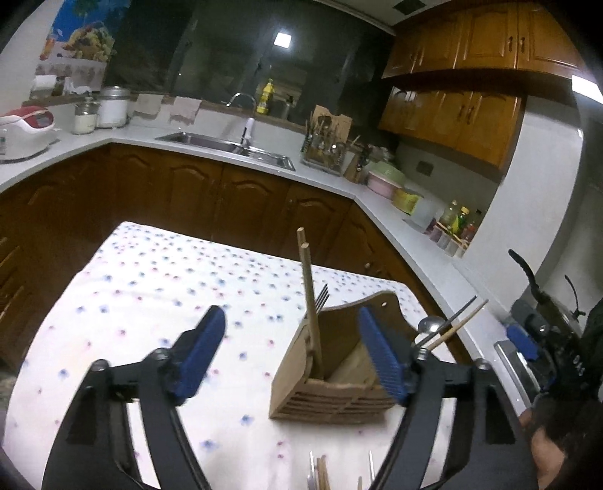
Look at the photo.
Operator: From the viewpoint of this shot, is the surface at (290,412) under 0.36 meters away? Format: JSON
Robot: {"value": true}
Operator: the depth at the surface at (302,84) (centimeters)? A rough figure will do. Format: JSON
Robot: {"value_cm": 147}
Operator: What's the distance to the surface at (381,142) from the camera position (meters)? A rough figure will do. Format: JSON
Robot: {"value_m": 1.73}
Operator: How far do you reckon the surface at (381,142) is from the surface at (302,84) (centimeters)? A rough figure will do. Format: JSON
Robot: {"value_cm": 81}
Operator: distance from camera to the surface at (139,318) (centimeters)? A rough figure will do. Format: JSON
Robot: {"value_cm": 28}
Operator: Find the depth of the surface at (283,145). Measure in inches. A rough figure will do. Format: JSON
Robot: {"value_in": 61}
